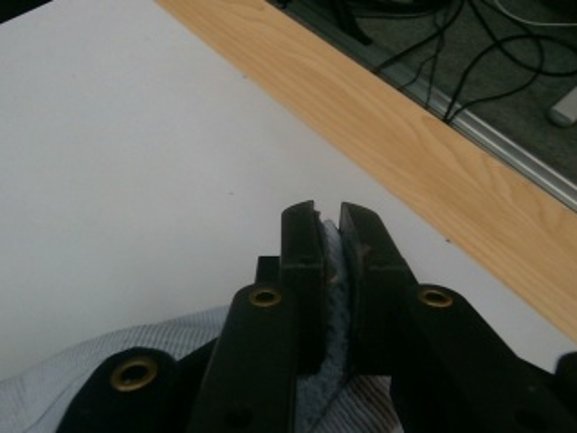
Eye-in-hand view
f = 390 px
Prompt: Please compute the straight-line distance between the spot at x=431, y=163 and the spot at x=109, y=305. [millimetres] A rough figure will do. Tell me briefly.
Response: About 247 mm, straight-line.

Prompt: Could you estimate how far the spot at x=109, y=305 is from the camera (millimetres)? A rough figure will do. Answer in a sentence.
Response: The spot at x=109, y=305 sits about 227 mm away.

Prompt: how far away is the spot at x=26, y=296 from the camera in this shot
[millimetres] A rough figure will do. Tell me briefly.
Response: 229 mm, roughly.

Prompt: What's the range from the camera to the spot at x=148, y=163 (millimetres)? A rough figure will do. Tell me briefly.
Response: 277 mm from the camera.

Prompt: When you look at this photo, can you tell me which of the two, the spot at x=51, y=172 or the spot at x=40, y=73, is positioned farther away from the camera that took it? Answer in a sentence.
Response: The spot at x=40, y=73 is farther.

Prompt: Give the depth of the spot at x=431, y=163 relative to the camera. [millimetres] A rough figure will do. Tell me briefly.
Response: Maybe 303 mm.

